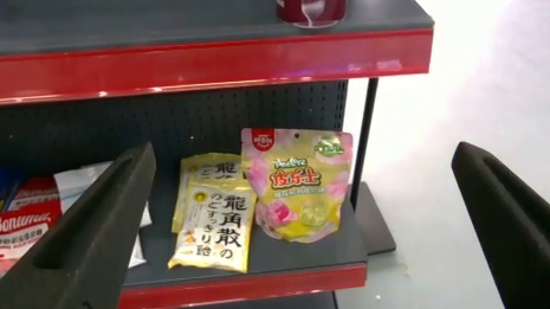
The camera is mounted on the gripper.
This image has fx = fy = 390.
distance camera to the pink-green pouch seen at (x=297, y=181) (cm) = 62.4
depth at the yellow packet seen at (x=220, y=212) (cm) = 70.7
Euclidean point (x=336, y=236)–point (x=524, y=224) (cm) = 63.0
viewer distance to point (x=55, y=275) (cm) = 7.4
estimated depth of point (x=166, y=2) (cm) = 41.0
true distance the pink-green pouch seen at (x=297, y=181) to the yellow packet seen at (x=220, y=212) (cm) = 17.0
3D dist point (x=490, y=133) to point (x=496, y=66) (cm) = 52.2
